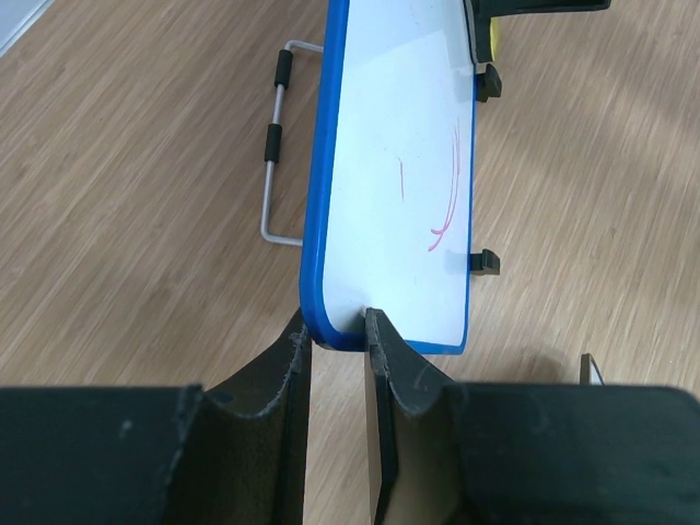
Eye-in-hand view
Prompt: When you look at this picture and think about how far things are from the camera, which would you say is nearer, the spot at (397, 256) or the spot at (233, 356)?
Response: spot at (397, 256)

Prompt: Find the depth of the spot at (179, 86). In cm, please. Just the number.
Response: 29.3

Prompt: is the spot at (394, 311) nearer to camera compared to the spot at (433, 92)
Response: yes

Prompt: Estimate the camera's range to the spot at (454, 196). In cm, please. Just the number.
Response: 27.2

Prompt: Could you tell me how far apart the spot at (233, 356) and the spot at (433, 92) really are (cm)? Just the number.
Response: 19.8

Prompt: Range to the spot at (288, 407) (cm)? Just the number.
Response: 9.0

